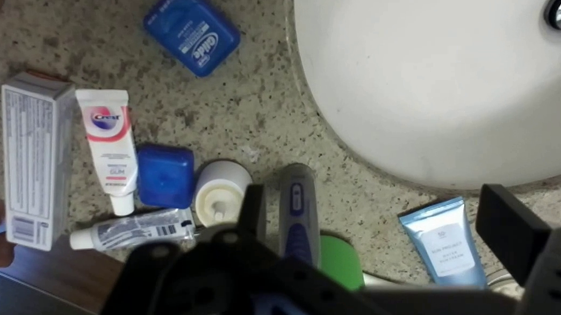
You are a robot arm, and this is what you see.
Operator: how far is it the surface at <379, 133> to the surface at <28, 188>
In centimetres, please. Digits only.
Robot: 26.9
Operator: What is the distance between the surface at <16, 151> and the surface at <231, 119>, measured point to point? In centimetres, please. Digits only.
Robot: 15.0
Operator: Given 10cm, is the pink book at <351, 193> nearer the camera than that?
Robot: Not in the image.
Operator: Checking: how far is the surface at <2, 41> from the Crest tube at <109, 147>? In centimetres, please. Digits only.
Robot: 9.7
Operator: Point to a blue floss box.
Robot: <193, 28>
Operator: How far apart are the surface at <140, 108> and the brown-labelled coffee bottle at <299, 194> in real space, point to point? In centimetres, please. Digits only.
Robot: No brown-labelled coffee bottle visible.
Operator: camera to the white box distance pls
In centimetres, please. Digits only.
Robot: 29.1
